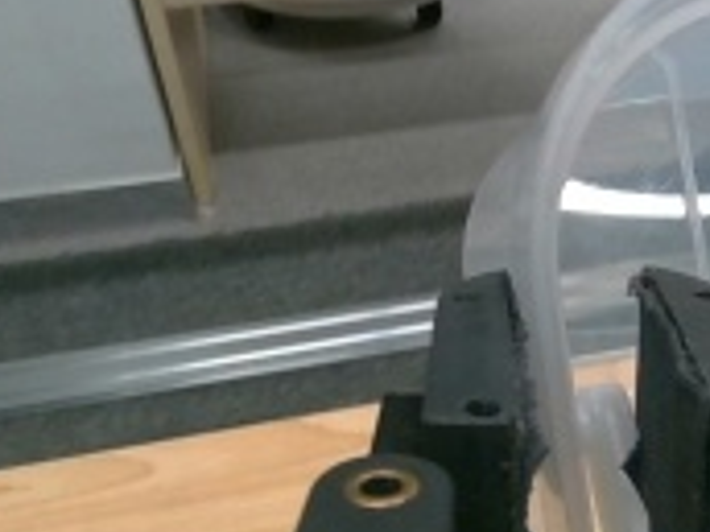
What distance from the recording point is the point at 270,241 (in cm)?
135.9

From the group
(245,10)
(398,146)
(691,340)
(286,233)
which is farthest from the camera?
(245,10)

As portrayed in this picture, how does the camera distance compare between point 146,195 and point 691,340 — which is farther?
point 146,195

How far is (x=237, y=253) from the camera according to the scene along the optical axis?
52.96 inches

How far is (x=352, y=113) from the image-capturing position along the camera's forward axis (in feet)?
5.195

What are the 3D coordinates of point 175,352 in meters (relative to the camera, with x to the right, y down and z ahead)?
(-0.228, 0.114, 1.209)

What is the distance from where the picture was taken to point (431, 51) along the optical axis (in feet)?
5.647

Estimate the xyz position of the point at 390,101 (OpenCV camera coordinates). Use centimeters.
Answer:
(6.7, -29.1, 160.4)

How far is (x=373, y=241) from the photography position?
1.342 metres

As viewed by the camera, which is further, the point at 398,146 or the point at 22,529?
the point at 398,146

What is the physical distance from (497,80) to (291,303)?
0.641 metres

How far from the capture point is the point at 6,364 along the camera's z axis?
1212mm

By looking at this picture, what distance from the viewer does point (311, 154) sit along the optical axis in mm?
1505

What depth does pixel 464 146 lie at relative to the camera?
149.4cm

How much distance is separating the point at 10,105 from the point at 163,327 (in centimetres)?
35.3

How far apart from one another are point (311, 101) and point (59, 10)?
0.525m

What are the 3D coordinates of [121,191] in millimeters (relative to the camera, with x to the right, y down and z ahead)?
(-333, -107, 1376)

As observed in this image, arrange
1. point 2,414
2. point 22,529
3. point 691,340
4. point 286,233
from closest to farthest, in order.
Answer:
1. point 691,340
2. point 22,529
3. point 2,414
4. point 286,233

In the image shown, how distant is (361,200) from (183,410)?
449 millimetres

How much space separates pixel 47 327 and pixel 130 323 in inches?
4.28

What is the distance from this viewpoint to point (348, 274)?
1293 millimetres

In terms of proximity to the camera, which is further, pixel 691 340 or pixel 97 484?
pixel 97 484

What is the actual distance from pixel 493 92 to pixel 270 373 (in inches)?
28.29
